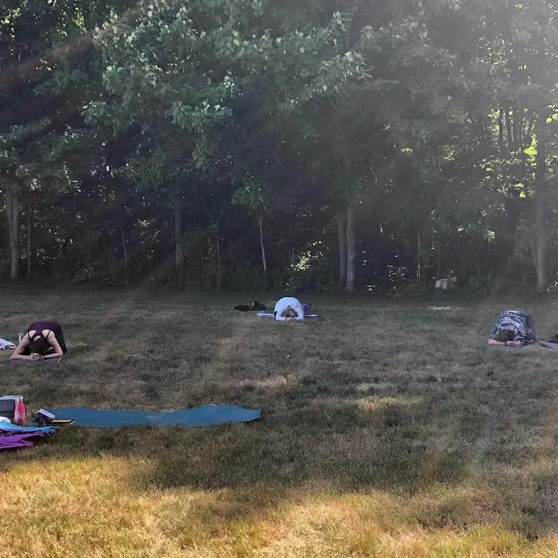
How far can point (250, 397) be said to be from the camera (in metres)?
6.53

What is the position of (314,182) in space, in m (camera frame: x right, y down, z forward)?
(1.03, -2.79, 19.08)

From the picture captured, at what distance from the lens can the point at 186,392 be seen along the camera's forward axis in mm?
6848

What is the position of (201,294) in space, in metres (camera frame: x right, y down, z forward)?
(-2.17, 0.44, 18.54)

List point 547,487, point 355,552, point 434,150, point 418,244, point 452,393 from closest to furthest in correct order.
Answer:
point 355,552
point 547,487
point 452,393
point 434,150
point 418,244

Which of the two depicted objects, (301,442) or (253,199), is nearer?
(301,442)

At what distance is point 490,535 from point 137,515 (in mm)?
1867

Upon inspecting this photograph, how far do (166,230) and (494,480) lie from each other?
1917cm

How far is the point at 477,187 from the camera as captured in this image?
1710 centimetres

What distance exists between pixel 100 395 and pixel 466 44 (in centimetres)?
1298

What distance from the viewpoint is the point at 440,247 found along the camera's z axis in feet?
63.2

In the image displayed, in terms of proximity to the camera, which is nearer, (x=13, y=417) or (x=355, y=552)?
(x=355, y=552)

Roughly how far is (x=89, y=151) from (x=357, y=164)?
8.24 metres

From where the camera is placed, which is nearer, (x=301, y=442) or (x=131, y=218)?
(x=301, y=442)

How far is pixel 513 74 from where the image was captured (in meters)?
16.1

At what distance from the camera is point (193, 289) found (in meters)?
20.0

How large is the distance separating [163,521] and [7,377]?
14.9 feet

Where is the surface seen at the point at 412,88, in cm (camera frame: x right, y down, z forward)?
(313, -446, 1540)

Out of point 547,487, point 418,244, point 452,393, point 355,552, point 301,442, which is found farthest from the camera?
point 418,244

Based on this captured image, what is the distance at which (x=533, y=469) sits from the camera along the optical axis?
4.31m

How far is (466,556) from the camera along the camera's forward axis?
3160 millimetres

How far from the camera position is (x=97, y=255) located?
22.2 metres

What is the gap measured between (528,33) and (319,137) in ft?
19.8
